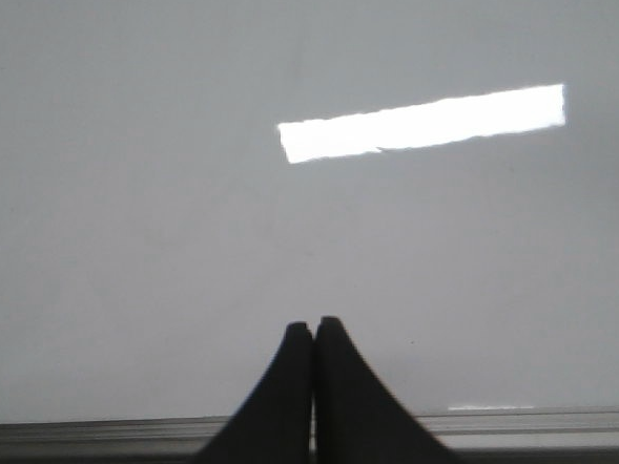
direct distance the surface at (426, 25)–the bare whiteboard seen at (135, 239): 8.9 in
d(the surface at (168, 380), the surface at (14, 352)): 3.9 in
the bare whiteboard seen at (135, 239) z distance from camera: 12.6 in
